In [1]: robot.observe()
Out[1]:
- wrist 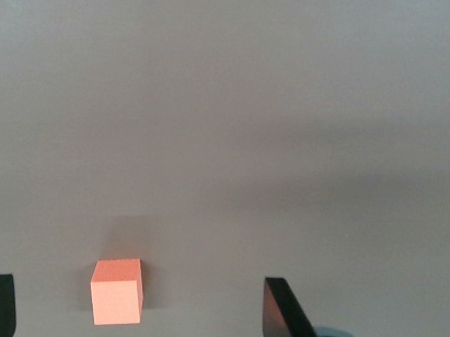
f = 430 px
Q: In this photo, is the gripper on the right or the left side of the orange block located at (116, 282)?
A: right
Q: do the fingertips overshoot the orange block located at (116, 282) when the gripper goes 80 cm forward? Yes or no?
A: yes
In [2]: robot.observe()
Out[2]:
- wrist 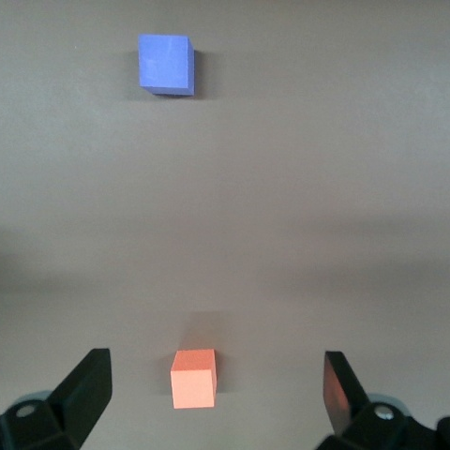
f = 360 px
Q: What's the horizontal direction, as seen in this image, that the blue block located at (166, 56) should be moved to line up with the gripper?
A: right
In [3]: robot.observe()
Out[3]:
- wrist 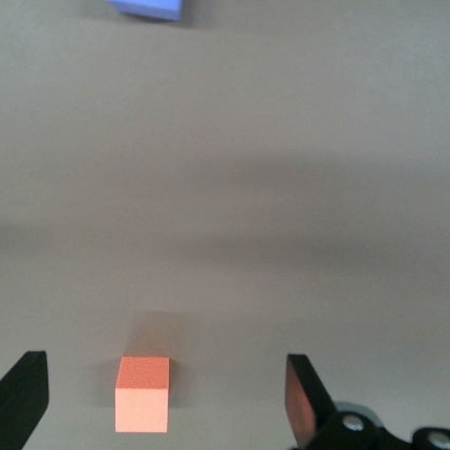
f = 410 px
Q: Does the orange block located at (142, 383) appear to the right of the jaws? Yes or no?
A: no
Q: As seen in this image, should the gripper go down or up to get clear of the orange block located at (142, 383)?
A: up
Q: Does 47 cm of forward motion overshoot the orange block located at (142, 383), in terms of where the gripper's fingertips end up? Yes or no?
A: yes
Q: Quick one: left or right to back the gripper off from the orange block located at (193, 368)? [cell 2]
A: right
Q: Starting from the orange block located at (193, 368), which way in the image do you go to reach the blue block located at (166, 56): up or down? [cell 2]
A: up
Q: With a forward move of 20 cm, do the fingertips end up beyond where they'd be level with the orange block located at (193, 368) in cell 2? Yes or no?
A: no
